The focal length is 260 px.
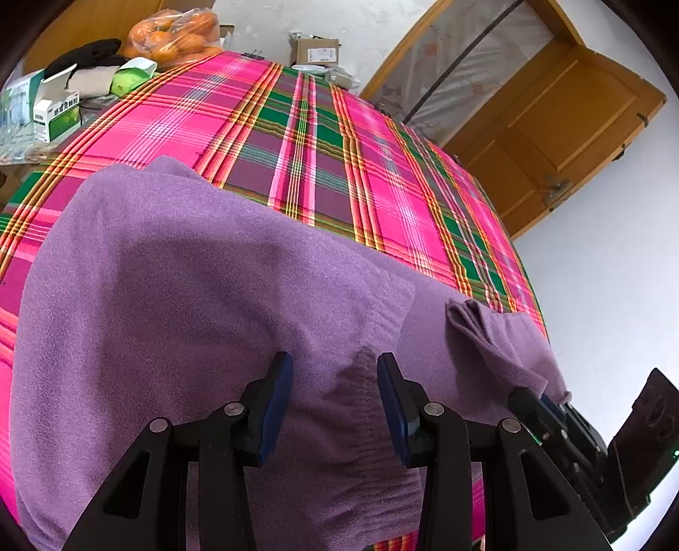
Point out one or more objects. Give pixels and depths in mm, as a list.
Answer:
- plaid cloth (297, 140): 255 mm
- purple sweater (178, 296): 99 mm

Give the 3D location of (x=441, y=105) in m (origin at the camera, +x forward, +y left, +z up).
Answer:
(1.394, -0.727, 1.313)

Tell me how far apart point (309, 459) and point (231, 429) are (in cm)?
4.6

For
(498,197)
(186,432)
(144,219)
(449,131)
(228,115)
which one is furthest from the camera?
(449,131)

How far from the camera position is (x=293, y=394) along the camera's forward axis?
109 millimetres

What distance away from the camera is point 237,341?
0.354 ft

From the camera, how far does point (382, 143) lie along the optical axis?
0.374 m

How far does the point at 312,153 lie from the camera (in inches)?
9.94

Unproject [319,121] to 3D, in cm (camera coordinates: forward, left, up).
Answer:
(30.3, 2.5, 23.2)

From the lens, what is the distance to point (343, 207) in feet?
0.751

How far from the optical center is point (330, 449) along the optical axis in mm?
99

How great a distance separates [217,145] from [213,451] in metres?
0.232

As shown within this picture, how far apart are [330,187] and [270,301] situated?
0.158 m

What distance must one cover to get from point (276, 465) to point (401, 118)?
6.477 ft

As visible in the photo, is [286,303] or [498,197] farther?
[498,197]

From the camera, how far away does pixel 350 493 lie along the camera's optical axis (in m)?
0.089

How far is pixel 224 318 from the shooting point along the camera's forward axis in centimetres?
10.8

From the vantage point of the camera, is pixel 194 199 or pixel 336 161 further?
pixel 336 161
